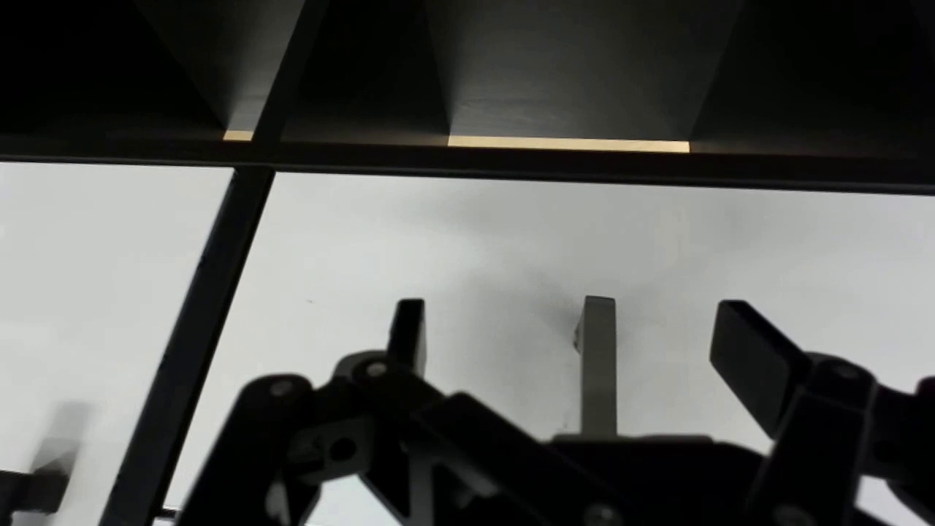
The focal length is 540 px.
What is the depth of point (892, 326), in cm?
21.5
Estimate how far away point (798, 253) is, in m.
0.233
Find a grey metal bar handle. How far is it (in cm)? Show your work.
Position in the image: (600, 364)
Edges: (580, 367), (616, 367)
Span in pixels = 616 − 580 = 36 px
Physical span ≈ 1.3 cm
Distance = focal length × physical span / span in pixels = 540 × 1.3 / 36 = 19.5 cm
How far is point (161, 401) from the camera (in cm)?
22.7
